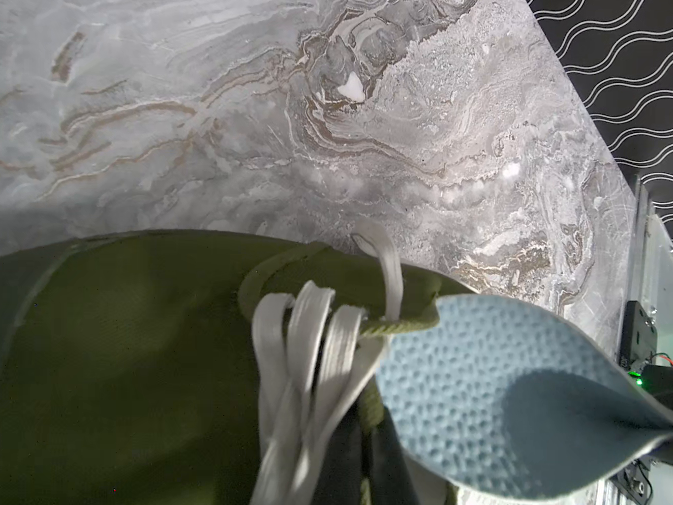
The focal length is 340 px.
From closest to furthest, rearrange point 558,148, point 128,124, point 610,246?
1. point 128,124
2. point 558,148
3. point 610,246

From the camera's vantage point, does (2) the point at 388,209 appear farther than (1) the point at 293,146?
Yes

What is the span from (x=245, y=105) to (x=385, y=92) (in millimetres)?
100

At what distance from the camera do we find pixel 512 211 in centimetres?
28.9

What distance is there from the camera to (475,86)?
11.18 inches

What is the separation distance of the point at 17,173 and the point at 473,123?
0.284 m

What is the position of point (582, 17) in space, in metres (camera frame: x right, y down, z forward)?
(0.302, -0.270, 0.378)

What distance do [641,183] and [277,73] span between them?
1.872 feet

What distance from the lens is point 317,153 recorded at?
0.656ft

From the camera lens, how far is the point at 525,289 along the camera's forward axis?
28.7 cm

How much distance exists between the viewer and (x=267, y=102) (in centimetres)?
18.8

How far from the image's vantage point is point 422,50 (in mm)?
256

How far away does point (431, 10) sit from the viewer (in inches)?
10.50

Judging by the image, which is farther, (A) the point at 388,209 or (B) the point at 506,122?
(B) the point at 506,122

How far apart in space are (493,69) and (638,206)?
339 millimetres

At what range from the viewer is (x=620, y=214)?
0.410 meters

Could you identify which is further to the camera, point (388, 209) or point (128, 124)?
point (388, 209)

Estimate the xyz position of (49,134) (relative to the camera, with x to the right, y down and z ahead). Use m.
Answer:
(-0.111, -0.044, 0.143)

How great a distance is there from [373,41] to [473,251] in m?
0.162

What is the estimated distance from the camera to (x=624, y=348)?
366mm

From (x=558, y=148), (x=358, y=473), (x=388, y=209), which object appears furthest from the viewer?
(x=558, y=148)

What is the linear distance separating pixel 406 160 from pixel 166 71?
147 mm

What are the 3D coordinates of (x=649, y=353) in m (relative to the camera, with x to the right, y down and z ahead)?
(0.384, 0.115, 0.389)
